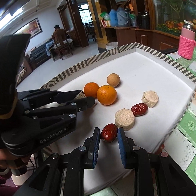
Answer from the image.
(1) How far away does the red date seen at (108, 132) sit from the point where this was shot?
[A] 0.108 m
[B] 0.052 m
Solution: A
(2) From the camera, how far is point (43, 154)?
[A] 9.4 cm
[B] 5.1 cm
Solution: A
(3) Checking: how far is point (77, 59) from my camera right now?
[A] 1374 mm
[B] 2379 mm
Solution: B
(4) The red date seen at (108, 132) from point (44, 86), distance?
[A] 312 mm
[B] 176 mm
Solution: B
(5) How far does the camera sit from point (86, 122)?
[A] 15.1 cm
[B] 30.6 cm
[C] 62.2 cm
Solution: A
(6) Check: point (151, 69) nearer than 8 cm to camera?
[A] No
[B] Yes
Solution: A
